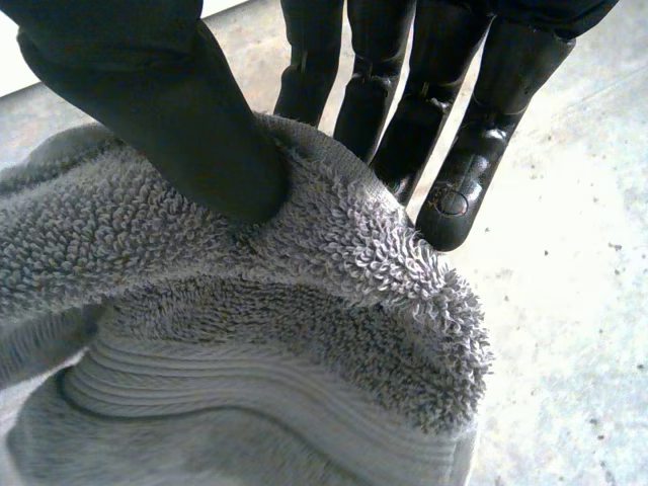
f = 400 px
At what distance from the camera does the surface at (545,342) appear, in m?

~0.669 m

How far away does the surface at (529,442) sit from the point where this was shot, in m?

~0.620 m

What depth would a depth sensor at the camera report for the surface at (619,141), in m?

~0.792 m

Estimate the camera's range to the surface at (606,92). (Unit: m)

~0.824 m

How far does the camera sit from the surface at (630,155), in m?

~0.784 m

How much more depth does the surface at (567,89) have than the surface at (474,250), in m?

~0.111 m

